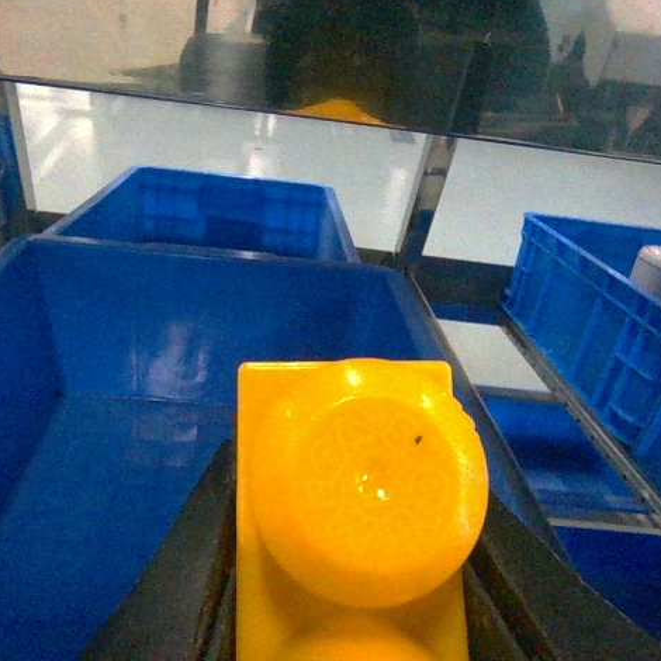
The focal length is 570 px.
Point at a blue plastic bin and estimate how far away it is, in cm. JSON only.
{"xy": [286, 218], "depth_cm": 95.2}
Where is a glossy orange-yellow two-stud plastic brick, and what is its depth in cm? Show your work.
Position in the image: (364, 470)
Edges: (238, 509), (485, 509)
Size in pixels = 485 - 238 = 247 px
Actual size ≈ 3.1 cm
Depth = focal length · actual size / size in pixels = 570 · 3.1 / 247 = 7.2 cm
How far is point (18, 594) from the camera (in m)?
0.403
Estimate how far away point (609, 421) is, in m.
0.660
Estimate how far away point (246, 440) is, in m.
0.077
